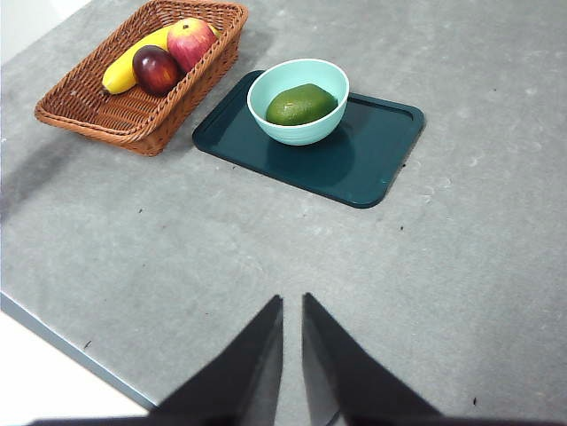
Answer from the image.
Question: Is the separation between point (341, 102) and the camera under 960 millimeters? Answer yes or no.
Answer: yes

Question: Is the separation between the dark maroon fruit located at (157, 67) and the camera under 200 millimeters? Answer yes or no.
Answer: no

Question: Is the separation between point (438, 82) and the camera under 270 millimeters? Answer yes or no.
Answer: no

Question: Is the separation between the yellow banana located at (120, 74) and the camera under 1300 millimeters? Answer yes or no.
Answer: yes

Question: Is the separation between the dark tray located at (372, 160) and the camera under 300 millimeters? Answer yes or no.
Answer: no

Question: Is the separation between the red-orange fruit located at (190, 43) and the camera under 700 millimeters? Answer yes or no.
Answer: yes

